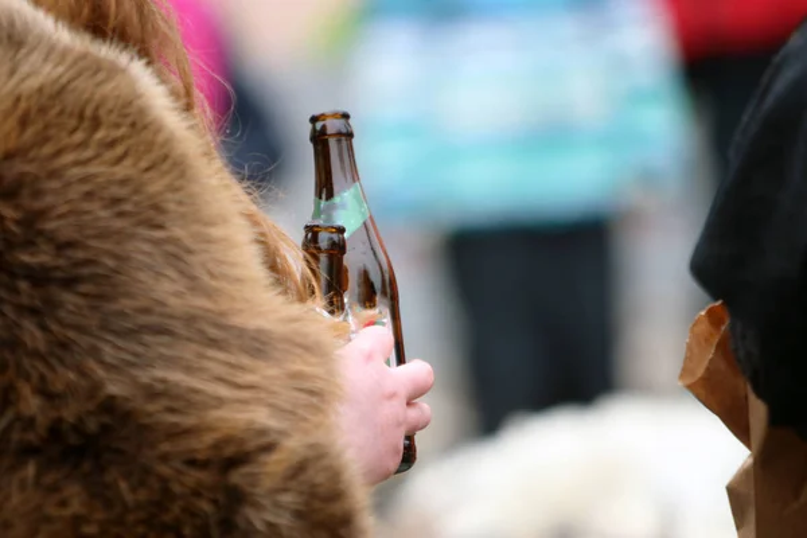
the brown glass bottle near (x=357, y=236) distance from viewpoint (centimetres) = 109.1
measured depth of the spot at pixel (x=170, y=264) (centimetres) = 84.4
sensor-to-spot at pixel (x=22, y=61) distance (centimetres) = 83.5
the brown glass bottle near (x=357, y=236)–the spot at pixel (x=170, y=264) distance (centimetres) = 26.3
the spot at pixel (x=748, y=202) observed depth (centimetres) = 91.7
